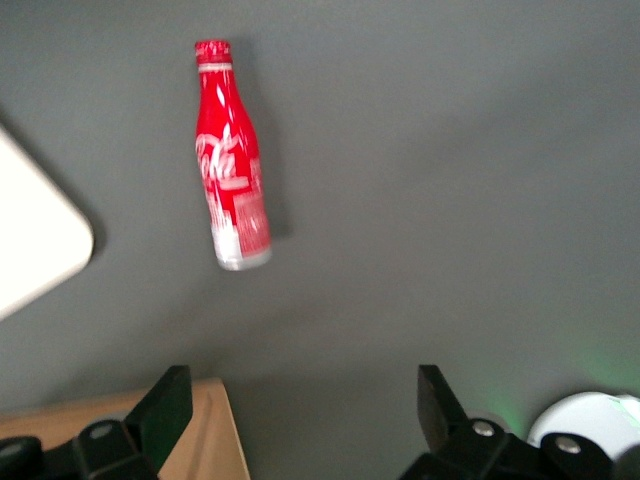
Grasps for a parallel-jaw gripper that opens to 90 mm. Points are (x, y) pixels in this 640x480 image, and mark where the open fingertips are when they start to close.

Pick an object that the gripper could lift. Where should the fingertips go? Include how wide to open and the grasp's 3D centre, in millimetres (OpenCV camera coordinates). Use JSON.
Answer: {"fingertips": [[190, 164], [272, 156]], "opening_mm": 71, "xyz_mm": [-82, -71, 339]}

